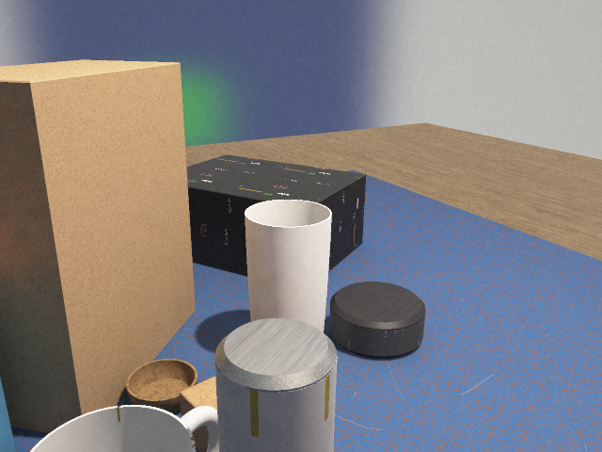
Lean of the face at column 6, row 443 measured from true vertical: 0°
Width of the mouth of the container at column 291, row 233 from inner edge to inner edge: 7 cm
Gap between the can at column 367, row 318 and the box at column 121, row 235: 13 cm
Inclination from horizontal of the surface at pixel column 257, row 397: 90°
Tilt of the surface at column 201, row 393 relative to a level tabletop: 0°
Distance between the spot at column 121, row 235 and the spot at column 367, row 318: 21 cm
